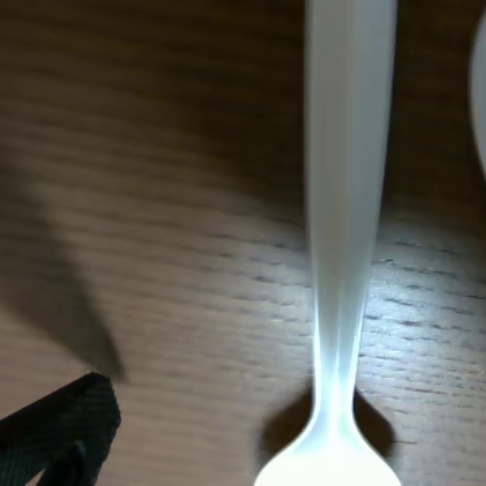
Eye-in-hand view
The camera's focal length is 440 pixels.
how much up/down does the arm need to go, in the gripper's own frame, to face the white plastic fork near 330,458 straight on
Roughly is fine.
Down 19 mm.
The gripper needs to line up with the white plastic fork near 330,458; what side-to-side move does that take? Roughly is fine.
Right 6 mm.
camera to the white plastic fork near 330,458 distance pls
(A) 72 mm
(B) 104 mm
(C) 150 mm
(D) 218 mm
B
